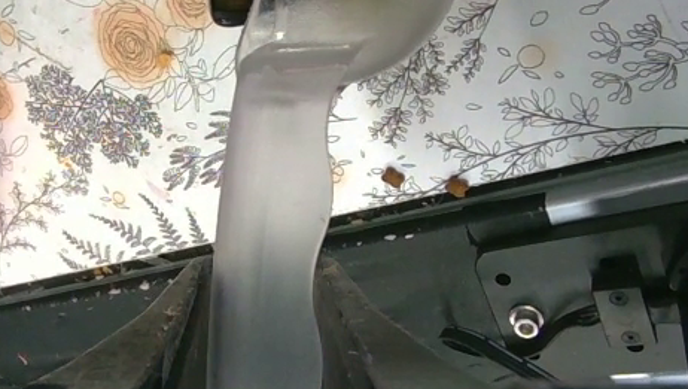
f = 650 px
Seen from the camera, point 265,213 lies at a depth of 12.4 cm.
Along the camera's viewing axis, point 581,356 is 28.5 cm out.
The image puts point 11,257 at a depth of 39.9 cm.
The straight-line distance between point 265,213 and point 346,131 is 15.8 cm.
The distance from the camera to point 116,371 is 7.9 cm.
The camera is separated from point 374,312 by 10.9 cm.
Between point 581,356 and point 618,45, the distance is 13.1 cm.
